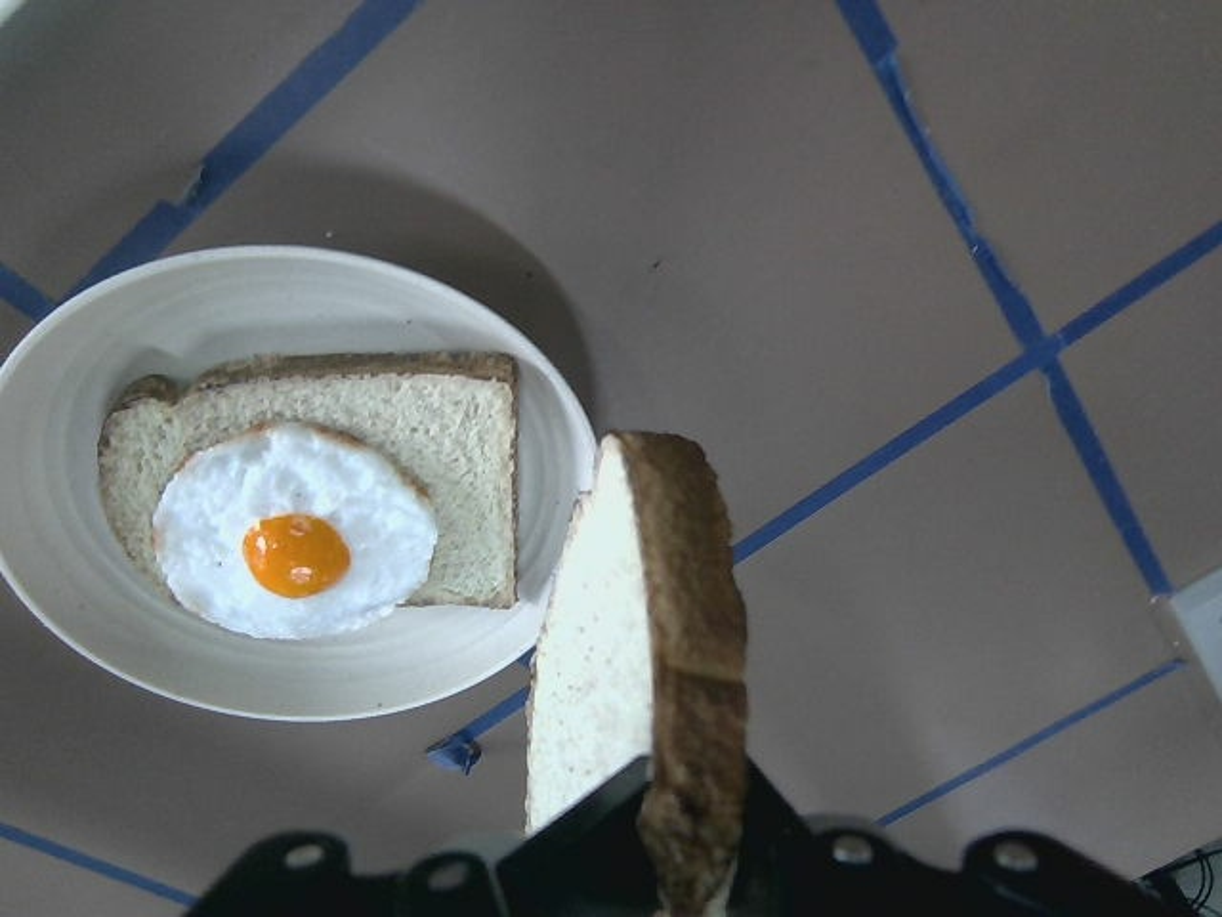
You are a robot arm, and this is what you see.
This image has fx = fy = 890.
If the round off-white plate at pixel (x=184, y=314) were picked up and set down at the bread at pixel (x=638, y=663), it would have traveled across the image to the right.
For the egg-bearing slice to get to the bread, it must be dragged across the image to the right.
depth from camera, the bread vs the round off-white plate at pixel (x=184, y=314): closer
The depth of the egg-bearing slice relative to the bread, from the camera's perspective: farther.
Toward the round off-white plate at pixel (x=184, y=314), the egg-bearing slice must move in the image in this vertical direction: up.
